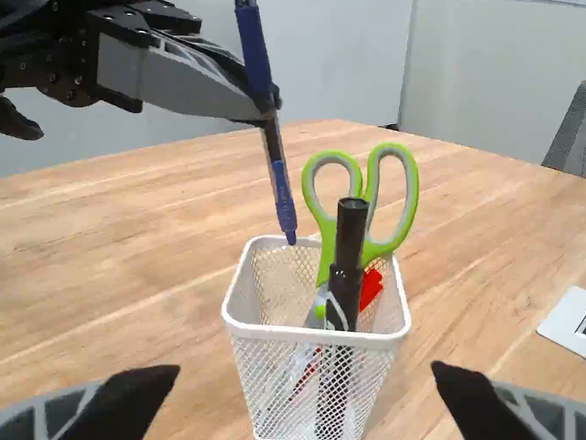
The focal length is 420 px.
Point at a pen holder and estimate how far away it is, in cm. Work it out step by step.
Position in the image: (310, 382)
Edges: (229, 335), (397, 350)
Apparent size = sqrt((397 - 229)^2 + (350 - 335)^2) = 169 px
Actual size: about 8.4 cm
Depth = focal length * actual size / apparent size = 420 * 8.4 / 169 = 20.9 cm
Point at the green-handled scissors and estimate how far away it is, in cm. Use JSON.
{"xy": [391, 150], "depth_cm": 26.6}
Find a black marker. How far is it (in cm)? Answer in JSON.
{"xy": [345, 275], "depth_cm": 21.1}
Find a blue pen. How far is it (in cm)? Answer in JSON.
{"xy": [257, 64], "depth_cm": 18.2}
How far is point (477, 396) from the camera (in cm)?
9.0
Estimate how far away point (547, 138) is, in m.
2.348
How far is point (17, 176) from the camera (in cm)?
68.3
